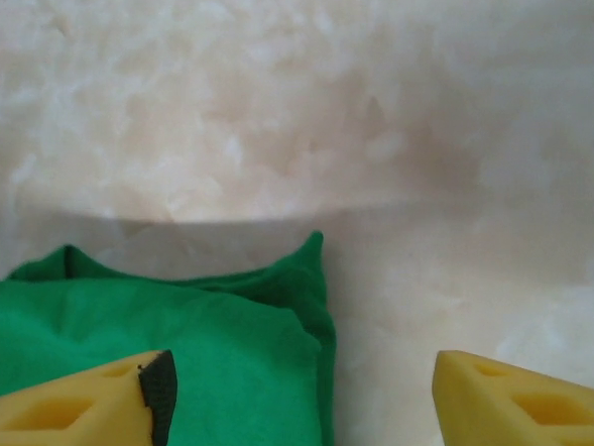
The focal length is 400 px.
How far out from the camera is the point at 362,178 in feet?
0.606

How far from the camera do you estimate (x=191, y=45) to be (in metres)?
0.234

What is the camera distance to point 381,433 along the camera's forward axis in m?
0.162

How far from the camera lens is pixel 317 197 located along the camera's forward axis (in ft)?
0.625

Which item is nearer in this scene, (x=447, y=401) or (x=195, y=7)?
(x=447, y=401)

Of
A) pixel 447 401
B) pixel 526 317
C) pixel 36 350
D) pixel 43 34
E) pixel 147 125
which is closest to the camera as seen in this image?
pixel 447 401

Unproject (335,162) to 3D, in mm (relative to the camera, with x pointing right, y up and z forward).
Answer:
(18, 29, 191)

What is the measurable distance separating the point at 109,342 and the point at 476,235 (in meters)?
0.157

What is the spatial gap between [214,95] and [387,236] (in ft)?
0.410

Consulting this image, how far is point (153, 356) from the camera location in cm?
8.7

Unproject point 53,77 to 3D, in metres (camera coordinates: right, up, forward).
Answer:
(-0.167, 0.100, 0.271)

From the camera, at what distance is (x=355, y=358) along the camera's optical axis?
17.1 cm

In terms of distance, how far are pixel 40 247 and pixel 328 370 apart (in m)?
0.194

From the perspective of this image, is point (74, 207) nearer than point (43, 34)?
Yes

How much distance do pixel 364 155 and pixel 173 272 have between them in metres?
0.115

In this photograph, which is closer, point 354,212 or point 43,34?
point 354,212

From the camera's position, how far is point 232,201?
20.6 centimetres

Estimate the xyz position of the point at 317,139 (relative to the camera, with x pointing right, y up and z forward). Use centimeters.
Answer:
(1.0, 4.1, 19.6)

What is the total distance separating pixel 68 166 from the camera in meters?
0.250

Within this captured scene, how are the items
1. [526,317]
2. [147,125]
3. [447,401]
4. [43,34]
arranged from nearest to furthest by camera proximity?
[447,401] → [526,317] → [147,125] → [43,34]

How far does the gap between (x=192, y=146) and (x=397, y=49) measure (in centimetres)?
11.9

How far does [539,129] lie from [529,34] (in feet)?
0.145

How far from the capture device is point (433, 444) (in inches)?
6.11
